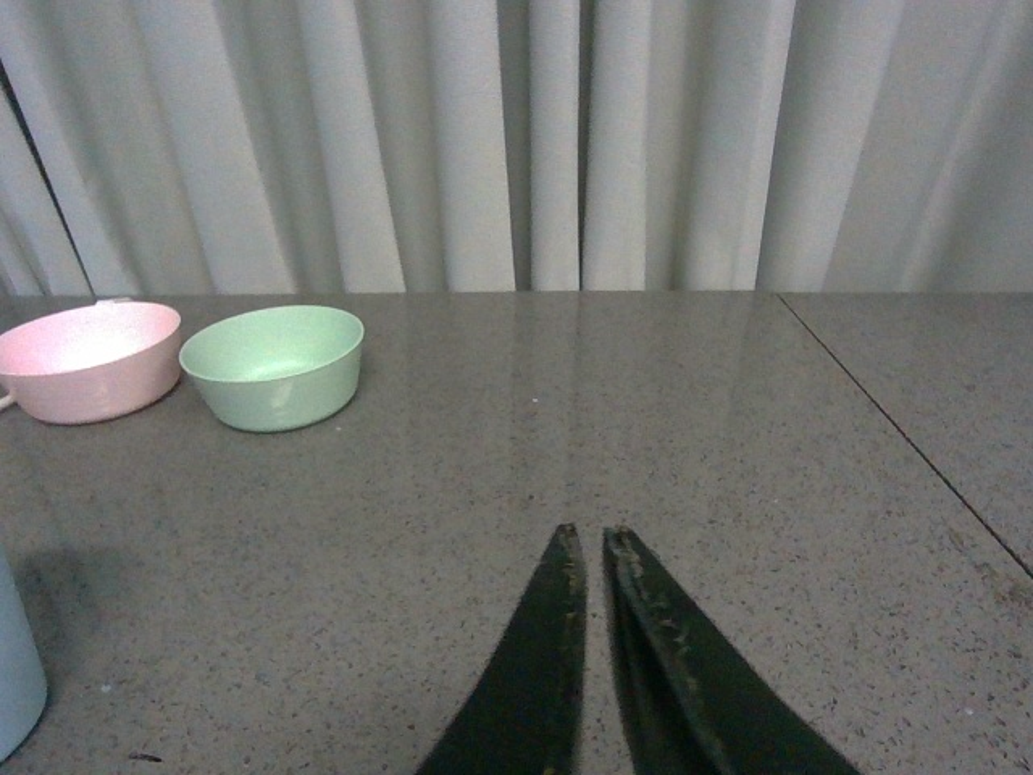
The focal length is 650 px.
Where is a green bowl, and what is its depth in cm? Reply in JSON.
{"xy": [252, 388], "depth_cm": 37.7}
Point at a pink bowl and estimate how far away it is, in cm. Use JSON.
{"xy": [55, 378], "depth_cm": 38.7}
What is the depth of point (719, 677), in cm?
6.6
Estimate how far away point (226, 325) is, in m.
0.454
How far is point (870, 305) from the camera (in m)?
0.589
